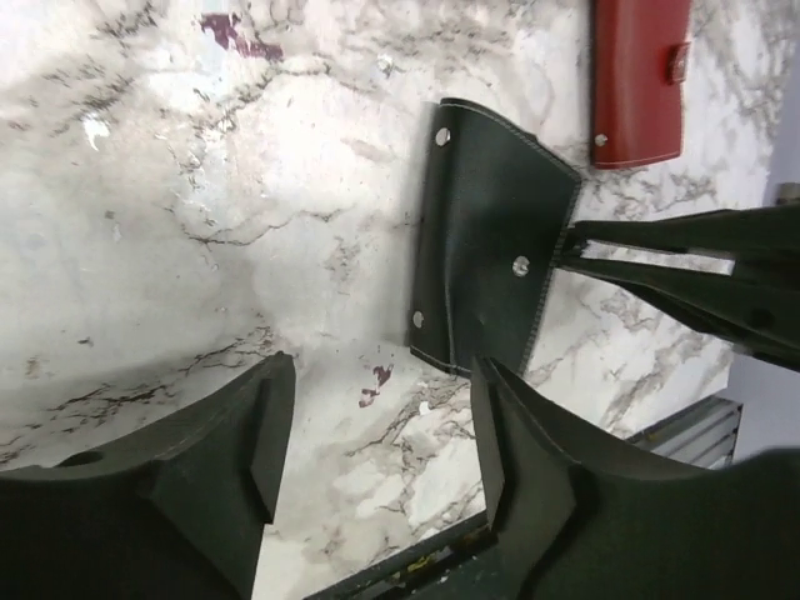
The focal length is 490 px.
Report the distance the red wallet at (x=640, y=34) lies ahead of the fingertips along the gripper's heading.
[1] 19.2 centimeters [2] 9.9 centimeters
1
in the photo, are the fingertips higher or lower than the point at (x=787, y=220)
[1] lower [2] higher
1
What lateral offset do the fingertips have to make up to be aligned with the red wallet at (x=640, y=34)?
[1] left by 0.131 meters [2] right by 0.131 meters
2
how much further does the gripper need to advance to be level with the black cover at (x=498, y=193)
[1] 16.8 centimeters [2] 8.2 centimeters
2
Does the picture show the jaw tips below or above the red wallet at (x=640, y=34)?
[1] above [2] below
2
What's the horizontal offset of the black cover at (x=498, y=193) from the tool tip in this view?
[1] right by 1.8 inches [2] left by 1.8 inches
1
